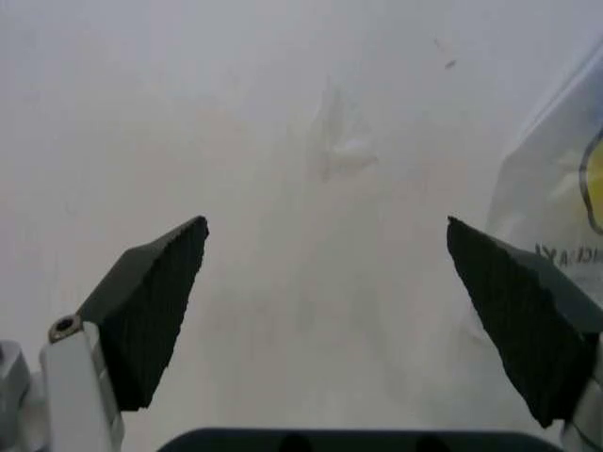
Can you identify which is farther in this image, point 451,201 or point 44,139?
point 451,201

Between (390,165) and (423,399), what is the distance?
0.796ft

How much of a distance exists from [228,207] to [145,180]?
8.2cm

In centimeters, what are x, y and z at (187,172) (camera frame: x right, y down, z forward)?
(-11.1, -3.9, 30.3)

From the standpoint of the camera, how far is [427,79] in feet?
1.02

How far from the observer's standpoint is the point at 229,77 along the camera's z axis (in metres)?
0.29

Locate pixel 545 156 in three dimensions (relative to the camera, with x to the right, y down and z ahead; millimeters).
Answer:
(270, -57, 337)

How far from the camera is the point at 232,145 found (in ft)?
0.99

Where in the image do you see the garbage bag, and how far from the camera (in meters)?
(565,180), 0.336 meters

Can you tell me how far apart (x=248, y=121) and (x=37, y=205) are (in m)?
0.21

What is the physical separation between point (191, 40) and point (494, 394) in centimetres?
49.1

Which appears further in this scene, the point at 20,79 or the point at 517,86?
the point at 517,86

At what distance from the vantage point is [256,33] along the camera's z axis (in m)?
0.28

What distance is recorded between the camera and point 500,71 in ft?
1.05

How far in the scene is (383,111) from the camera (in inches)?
12.37

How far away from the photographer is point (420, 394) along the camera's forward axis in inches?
15.78

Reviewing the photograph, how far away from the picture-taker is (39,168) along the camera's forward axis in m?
0.28
